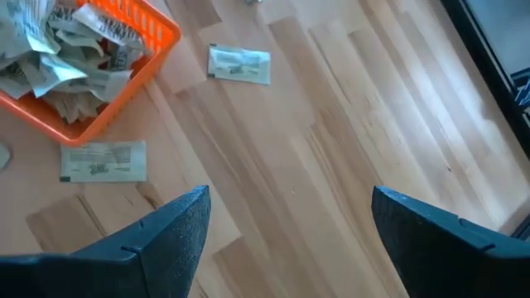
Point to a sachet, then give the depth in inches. column 103, row 162, 8.6 inches
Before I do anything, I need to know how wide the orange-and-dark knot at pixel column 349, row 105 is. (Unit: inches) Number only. No orange-and-dark knot in this image.
